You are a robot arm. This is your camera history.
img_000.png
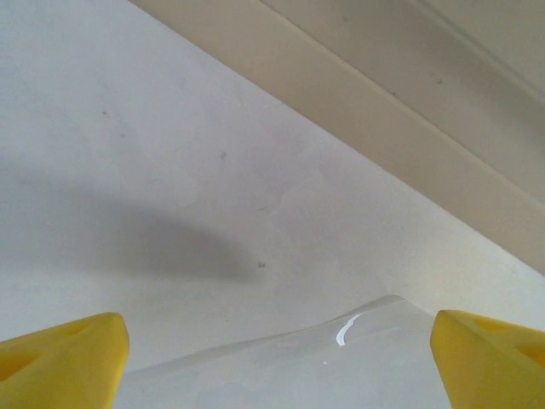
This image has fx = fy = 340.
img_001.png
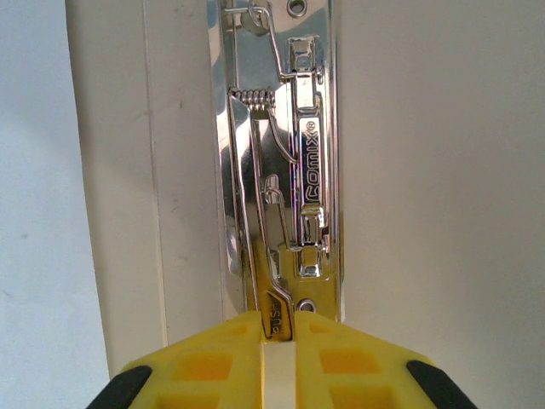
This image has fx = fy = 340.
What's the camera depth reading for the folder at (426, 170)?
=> 4.2in.
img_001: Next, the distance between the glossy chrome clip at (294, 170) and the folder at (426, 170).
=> 1.8in.
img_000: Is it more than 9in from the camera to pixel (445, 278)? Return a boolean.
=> False
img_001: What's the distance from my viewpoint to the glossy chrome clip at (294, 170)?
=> 3.6in.
